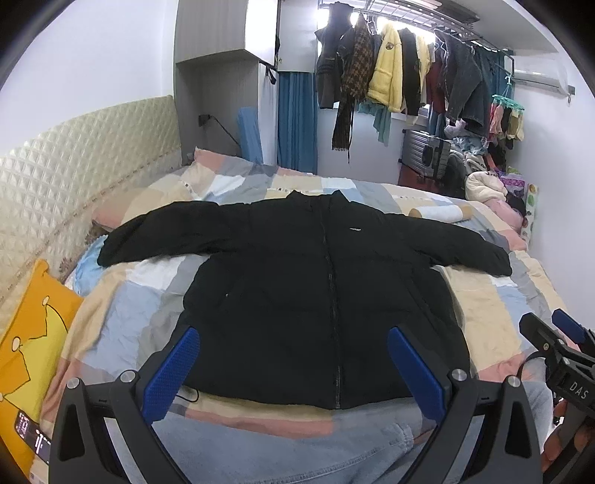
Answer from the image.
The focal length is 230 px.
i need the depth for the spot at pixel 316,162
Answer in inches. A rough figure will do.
That's 93 inches.
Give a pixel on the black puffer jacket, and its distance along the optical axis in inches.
327,298, 17 inches
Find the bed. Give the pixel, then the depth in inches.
123,309, 17 inches
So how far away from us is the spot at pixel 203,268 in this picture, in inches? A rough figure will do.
Around 19 inches.
